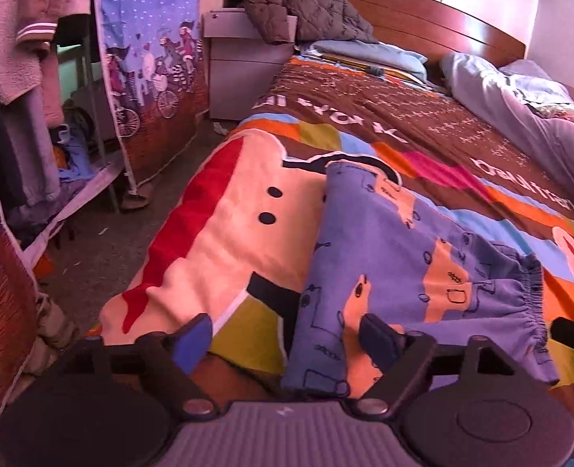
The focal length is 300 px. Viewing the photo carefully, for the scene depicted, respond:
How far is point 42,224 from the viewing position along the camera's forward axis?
21.25 inches

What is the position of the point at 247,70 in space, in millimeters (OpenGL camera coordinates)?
(-184, 769, -1244)

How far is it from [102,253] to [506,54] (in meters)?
2.360

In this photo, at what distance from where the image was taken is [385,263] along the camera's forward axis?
0.184 m

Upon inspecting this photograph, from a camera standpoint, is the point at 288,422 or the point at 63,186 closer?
the point at 288,422

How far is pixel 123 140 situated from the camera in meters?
0.692

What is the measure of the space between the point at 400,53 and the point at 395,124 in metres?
1.032

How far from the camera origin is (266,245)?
0.675ft

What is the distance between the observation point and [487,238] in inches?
11.76

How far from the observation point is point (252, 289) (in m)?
0.175

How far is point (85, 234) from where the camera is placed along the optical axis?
2.499 feet

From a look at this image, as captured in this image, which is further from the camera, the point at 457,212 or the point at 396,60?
the point at 396,60

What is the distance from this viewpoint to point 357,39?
47.96 inches

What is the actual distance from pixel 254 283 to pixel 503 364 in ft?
0.468

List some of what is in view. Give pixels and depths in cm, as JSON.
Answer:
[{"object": "fabric wardrobe", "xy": [149, 70], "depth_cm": 66.9}, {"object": "blue pants", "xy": [395, 258], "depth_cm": 18.9}, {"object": "colourful bedspread", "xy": [241, 226], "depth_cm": 21.3}, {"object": "dark quilted jacket", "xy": [302, 5], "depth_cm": 101.5}]

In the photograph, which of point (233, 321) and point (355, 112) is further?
point (355, 112)

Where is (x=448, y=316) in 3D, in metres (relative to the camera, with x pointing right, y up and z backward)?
(0.105, -0.052, -0.167)

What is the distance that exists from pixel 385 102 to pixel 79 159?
2.897ft
